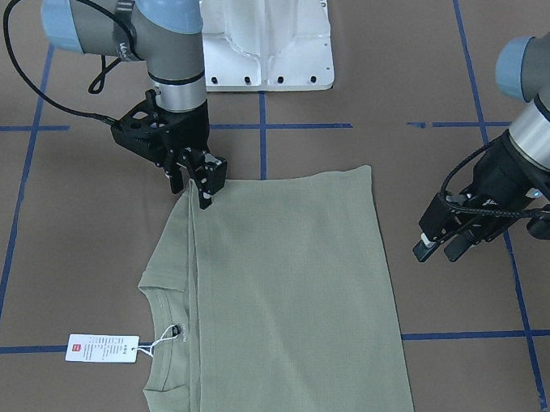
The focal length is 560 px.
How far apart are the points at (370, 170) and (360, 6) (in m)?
0.406
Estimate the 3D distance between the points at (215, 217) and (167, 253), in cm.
9.6
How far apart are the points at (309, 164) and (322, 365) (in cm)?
35.9
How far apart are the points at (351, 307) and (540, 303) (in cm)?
30.3
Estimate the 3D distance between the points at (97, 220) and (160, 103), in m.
0.256
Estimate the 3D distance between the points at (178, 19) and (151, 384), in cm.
48.5
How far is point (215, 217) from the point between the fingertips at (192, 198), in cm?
5.0
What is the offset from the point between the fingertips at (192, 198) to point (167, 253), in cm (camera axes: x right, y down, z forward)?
-3.3, 9.1, -3.3
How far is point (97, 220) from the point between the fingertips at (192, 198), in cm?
15.6
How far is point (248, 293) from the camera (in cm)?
85.6
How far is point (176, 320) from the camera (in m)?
0.833
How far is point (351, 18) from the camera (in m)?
1.121
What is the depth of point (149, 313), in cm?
84.2
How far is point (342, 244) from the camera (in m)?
0.894
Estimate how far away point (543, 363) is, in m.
0.841
